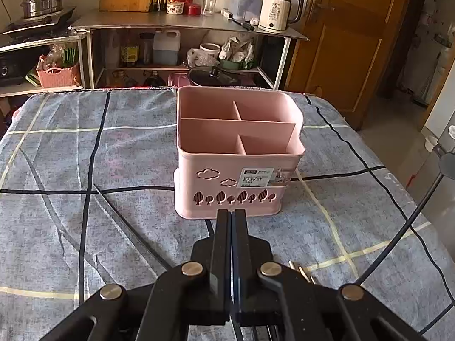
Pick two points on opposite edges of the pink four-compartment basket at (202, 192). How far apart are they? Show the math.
Real span ≈ 14.3 cm
Edges: (176, 152), (302, 156)
Apparent span = √((302 - 176)² + (156 - 152)²) = 126 px
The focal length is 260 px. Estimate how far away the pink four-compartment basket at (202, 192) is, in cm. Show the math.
Distance from the camera = focal length · real span / apparent span = 260 · 14.3 / 126 = 29.5 cm
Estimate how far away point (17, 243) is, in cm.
23.3
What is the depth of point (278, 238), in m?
0.328
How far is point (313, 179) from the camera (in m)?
0.432
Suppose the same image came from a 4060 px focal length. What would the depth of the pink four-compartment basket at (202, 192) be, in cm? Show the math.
Distance from the camera = focal length · real span / apparent span = 4060 · 14.3 / 126 = 460.8 cm
